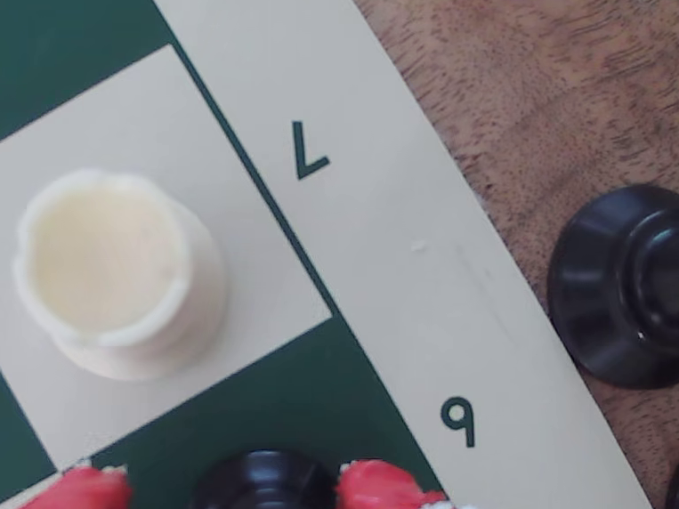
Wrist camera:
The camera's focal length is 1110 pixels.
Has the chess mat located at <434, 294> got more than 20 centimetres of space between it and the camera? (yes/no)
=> no
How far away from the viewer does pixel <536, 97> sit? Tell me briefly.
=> It's about 13 centimetres away.
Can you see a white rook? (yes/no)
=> yes
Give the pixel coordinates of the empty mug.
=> This photo doesn't show any empty mug.
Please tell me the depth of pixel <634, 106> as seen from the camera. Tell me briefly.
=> 13 centimetres or so.
